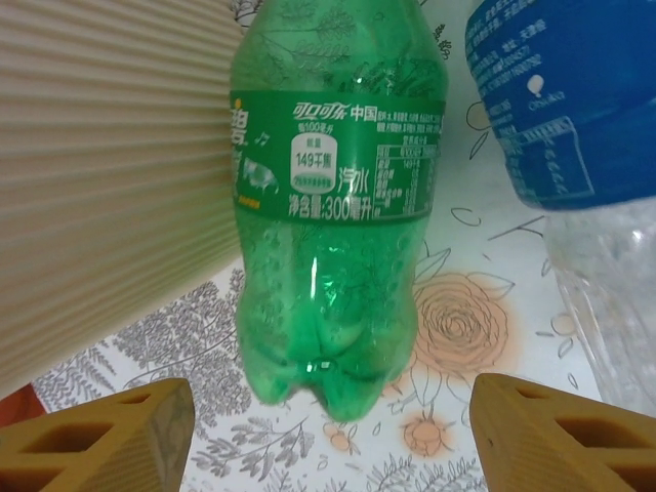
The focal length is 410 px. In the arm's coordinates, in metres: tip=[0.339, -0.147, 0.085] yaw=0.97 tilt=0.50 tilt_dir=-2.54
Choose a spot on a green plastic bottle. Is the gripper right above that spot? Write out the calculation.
Green plastic bottle: pixel (338, 96)
Where the gripper would land: (372, 346)
Gap right in the image ≈ -0.005 m
Gap up in the image ≈ 0.067 m
Image right, in the arm's axes = (cos(yaw), sin(yaw)) = (cos(0.97), sin(0.97)) = (0.565, 0.825)
Image up, in the arm's axes = (-sin(yaw), cos(yaw)) = (-0.825, 0.565)
Move = gap right × image right + gap up × image up = -0.005 × (0.565, 0.825) + 0.067 × (-0.825, 0.565) = (-0.058, 0.034) m
Goal = tip + move = (0.339, -0.147) + (-0.058, 0.034) = (0.281, -0.113) m
Distance to move = √((-0.058)² + 0.034²) = 0.067 m
Lined up (within 0.02 m)? 0.067 ≥ 0.02, so no
